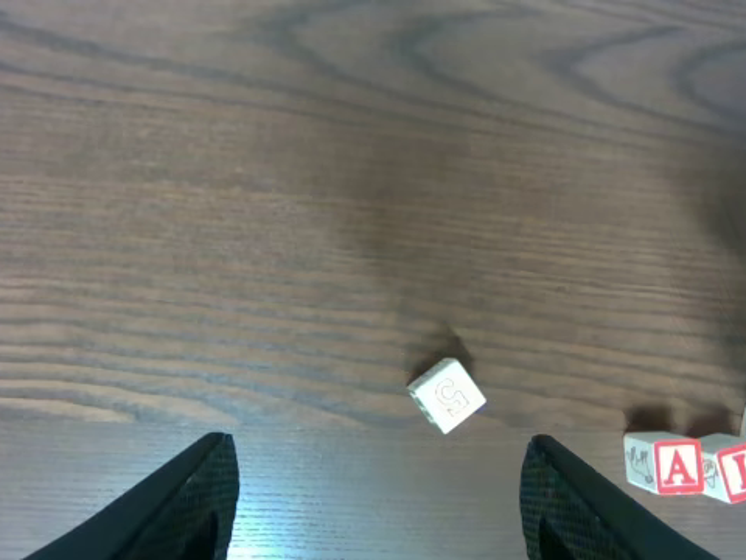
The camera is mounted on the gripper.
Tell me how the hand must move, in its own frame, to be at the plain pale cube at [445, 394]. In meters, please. Move 0.039m to the right, 0.108m down and 0.154m forward.
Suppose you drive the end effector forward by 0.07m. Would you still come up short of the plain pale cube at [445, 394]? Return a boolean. True
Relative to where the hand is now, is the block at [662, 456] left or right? Pretty sure it's right.
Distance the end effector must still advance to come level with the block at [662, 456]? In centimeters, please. About 14.5cm along the axis.
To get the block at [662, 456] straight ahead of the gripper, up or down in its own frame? To aim directly at the block at [662, 456], the end effector must shift, in its own frame, down.
